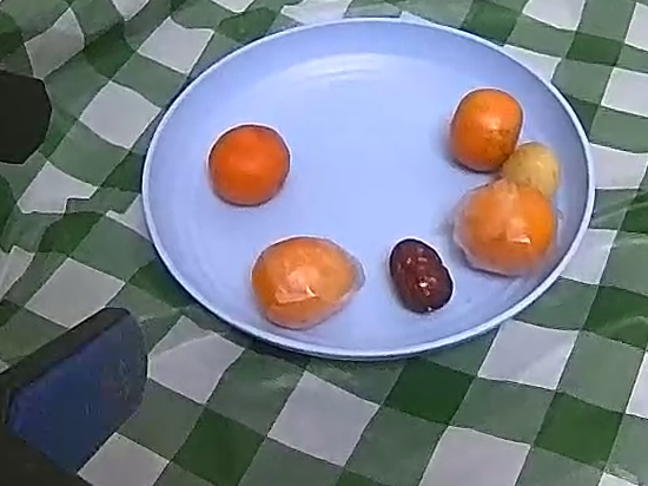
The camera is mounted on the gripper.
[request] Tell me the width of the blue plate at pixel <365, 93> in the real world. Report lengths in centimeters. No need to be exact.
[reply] 20 cm
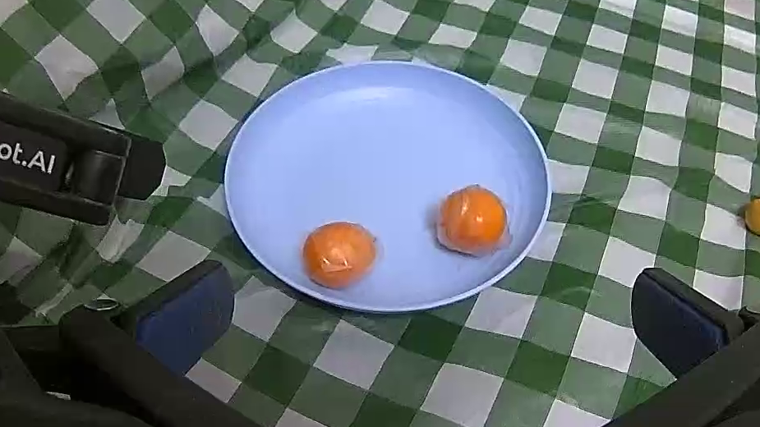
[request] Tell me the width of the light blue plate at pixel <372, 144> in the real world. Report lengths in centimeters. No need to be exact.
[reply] 20 cm
